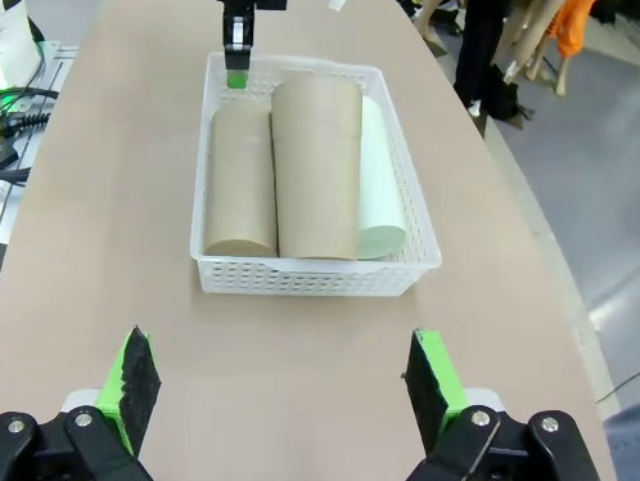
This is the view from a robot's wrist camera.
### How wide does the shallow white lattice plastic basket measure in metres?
0.211

